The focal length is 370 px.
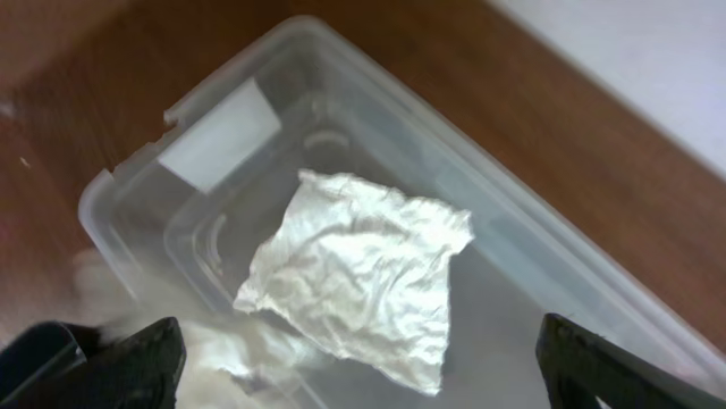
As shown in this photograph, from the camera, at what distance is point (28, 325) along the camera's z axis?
11.93 inches

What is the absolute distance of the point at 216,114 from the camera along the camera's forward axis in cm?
24.2

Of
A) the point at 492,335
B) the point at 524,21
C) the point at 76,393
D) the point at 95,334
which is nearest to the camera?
the point at 76,393

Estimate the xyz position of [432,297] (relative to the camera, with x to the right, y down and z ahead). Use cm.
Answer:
(4.8, 6.5, 26.0)

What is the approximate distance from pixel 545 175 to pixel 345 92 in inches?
6.95

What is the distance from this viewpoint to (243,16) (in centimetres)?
37.7

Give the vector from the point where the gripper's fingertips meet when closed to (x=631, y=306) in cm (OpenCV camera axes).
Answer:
(13.6, 1.7, 8.9)

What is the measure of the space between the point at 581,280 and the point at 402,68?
0.23m

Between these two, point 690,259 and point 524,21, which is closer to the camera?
point 690,259

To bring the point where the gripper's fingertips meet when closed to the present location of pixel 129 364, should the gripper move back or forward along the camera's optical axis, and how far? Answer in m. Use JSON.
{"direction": "back", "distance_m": 0.021}

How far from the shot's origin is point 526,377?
260 mm

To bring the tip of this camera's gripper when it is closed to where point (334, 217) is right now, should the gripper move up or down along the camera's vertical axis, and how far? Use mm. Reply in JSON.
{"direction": "up", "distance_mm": 25}

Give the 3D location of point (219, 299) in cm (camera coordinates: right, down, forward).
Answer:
(-11.6, 7.5, 29.4)

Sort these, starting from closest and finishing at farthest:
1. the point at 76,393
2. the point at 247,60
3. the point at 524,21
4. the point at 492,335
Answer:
the point at 76,393 → the point at 247,60 → the point at 492,335 → the point at 524,21

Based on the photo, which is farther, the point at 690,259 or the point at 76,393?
the point at 690,259

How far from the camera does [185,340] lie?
11.09 inches

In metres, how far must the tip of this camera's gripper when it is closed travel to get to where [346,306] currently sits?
0.17

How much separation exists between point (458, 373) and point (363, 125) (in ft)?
0.68

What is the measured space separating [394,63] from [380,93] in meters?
0.13

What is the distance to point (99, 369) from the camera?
67 mm

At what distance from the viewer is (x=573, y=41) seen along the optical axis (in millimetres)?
336

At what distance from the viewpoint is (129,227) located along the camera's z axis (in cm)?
22.8

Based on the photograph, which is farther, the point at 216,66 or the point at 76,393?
the point at 216,66

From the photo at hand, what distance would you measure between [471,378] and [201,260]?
9.01 inches

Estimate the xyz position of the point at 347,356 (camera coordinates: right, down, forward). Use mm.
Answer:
(-12, 105, 257)

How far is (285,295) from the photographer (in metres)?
0.27

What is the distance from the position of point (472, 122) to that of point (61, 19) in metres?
0.44
